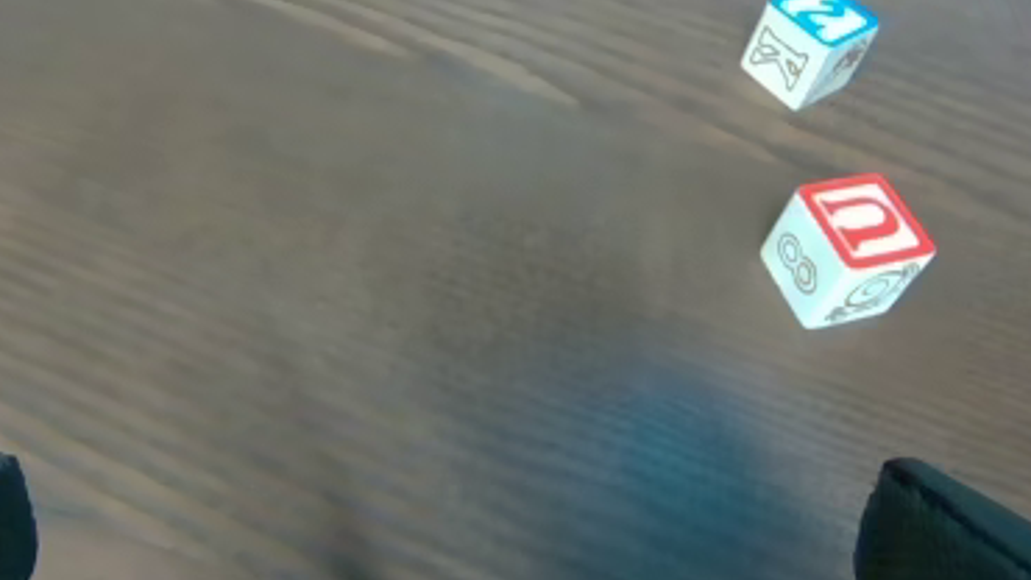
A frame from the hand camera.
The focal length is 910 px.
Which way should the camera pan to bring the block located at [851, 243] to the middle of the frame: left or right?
Right
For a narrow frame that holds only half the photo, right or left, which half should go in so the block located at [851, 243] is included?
Right
